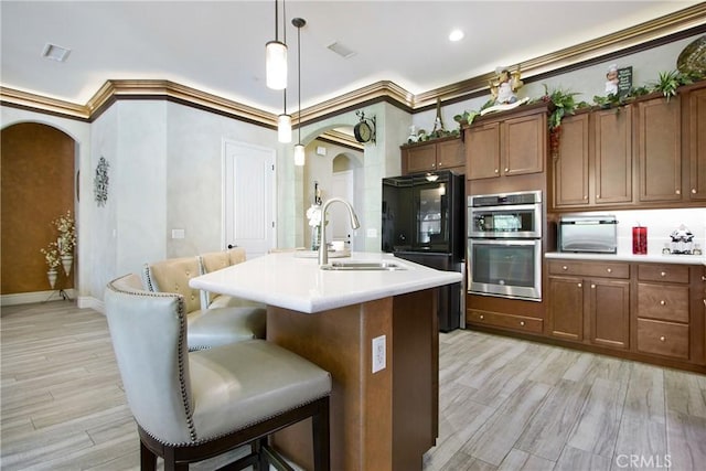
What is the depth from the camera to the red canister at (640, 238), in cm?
335.4
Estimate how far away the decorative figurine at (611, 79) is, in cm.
334.4
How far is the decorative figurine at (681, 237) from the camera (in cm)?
316.2
